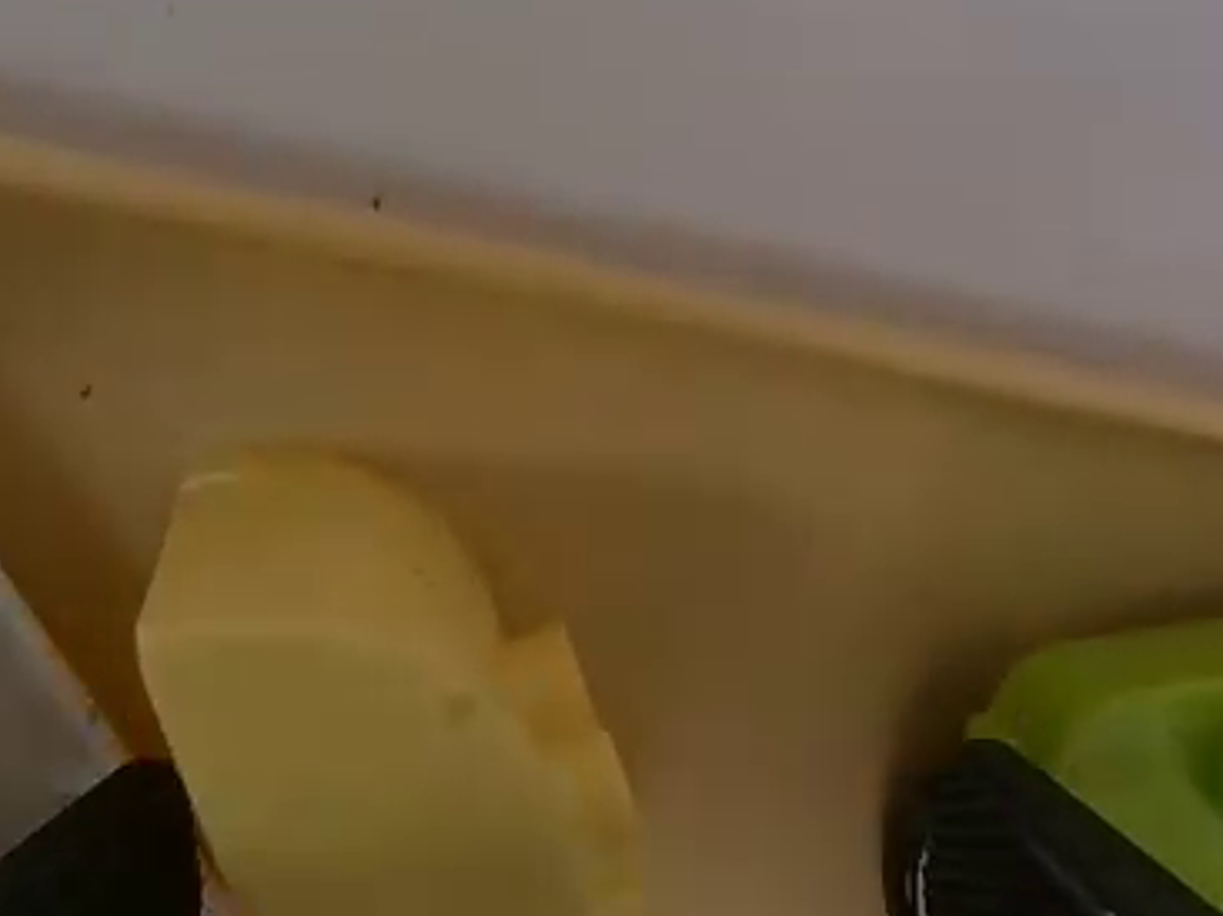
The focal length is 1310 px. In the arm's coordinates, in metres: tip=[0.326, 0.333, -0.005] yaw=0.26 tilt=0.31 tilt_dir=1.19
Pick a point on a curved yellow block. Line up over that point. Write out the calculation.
Curved yellow block: at (405, 844)
Where the gripper would land: (570, 824)
Error right in the image ~ -0.012 m
Error up in the image ~ 0.006 m
Image right, in the arm's axes = (cos(yaw), sin(yaw)) = (cos(0.26), sin(0.26)) = (0.966, 0.257)
Image up, in the arm's axes = (-sin(yaw), cos(yaw)) = (-0.257, 0.966)
Move = error right * image right + error up * image up = -0.012 * (0.966, 0.257) + 0.006 * (-0.257, 0.966) = (-0.013, 0.003) m
New position = tip + move = (0.326, 0.333) + (-0.013, 0.003) = (0.313, 0.336) m
Distance to move = sqrt((-0.013)**2 + 0.003**2) = 0.013 m
Already lined up (within 0.02 m)? 0.013 < 0.02, so yes
